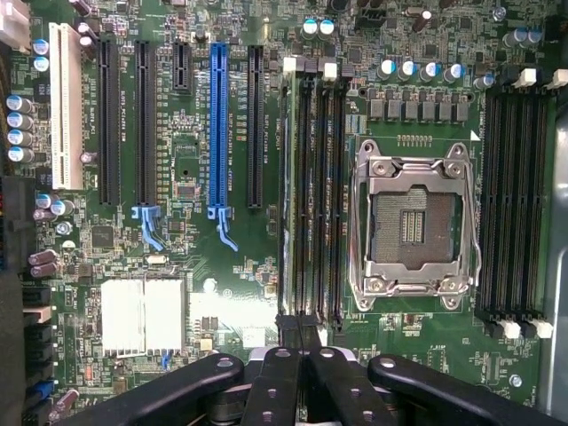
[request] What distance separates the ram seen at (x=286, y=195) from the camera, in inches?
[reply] About 8.1in.
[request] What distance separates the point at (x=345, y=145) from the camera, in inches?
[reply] About 8.2in.
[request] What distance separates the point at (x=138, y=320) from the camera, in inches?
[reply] About 7.8in.
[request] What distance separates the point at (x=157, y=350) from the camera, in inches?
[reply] About 8.2in.
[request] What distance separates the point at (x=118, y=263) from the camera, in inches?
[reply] About 8.0in.
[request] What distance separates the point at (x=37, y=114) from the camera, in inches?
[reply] About 7.7in.
